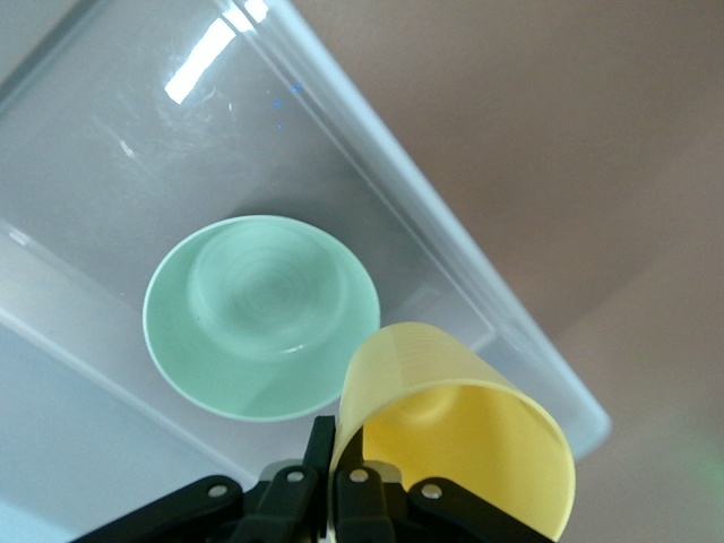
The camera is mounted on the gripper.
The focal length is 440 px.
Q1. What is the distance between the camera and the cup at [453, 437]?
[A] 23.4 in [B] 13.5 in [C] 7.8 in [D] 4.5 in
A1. [C] 7.8 in

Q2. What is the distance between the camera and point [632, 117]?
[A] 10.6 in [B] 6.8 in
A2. [A] 10.6 in

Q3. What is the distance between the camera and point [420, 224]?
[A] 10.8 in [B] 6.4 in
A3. [A] 10.8 in

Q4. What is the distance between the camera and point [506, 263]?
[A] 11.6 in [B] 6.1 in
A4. [A] 11.6 in

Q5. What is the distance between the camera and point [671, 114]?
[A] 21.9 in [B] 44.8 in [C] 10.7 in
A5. [C] 10.7 in

